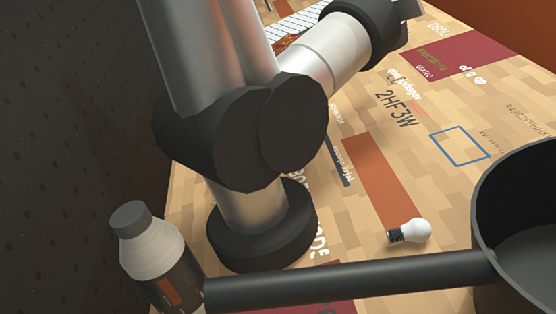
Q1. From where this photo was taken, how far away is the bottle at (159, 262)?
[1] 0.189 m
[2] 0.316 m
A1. 2

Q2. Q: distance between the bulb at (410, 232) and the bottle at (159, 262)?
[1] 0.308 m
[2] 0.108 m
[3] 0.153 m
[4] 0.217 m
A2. 4

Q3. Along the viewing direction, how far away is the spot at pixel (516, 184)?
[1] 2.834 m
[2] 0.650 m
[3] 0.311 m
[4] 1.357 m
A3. 3

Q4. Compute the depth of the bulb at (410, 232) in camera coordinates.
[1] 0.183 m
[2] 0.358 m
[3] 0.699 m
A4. 2

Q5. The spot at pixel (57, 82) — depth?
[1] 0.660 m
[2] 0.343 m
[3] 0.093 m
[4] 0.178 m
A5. 1

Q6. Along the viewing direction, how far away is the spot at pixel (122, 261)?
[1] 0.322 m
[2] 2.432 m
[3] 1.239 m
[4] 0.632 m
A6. 1

